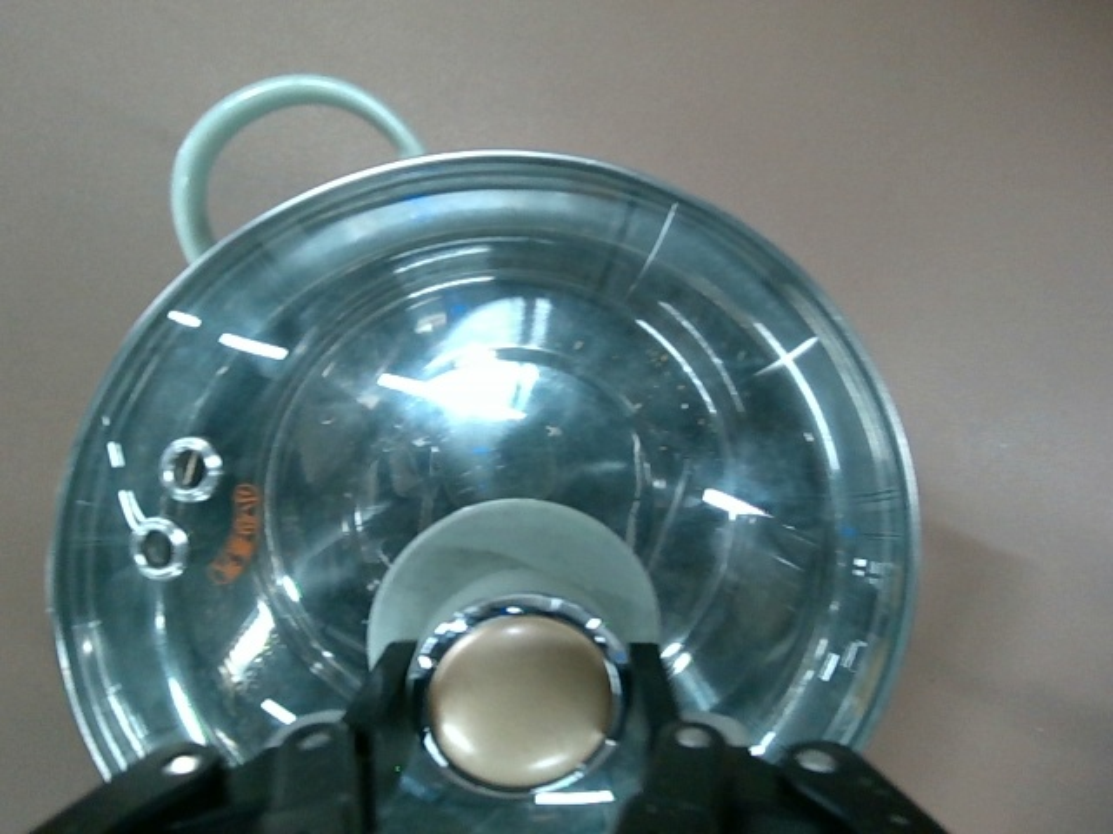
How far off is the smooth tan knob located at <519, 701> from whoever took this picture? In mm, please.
About 135mm

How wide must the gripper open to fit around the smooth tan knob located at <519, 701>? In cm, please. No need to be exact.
About 4cm

